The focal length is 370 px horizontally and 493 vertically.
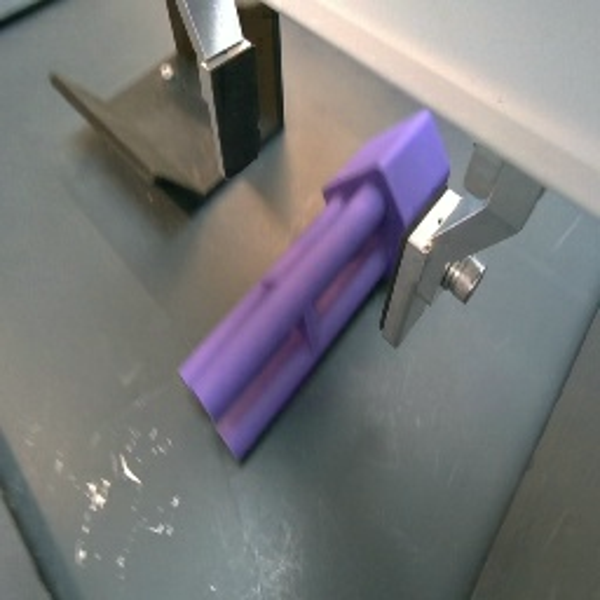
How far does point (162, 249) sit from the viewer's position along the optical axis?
8.80 inches

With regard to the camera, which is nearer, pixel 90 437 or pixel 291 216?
pixel 90 437

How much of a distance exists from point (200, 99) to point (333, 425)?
20.9cm

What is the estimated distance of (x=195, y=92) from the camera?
0.918 feet

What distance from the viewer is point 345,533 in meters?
0.153

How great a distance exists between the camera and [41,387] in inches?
7.35

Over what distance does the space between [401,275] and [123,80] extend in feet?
0.952

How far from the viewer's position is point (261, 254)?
0.719ft

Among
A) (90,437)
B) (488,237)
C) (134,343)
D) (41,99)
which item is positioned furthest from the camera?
(41,99)

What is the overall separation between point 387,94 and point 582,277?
16.2 centimetres

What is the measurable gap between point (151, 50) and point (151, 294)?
205 millimetres

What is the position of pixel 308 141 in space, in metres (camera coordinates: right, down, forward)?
(0.011, -0.085, 0.262)

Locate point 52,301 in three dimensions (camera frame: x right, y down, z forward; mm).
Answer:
(-139, 0, 210)

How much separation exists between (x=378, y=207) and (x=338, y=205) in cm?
2.8

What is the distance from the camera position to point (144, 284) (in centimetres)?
21.3

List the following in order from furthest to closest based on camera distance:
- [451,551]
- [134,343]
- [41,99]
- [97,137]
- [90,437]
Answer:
[41,99] > [97,137] > [134,343] > [90,437] > [451,551]

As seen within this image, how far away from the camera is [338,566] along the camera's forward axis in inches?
5.82

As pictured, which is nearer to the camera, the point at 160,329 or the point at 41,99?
the point at 160,329

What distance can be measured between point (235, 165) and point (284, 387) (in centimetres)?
7.6

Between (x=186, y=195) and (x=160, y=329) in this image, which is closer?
(x=160, y=329)

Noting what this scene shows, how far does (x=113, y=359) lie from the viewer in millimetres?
192

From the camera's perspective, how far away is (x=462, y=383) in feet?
0.589

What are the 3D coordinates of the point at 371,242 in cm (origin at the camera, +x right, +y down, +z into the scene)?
(4.1, -2.3, 19.1)
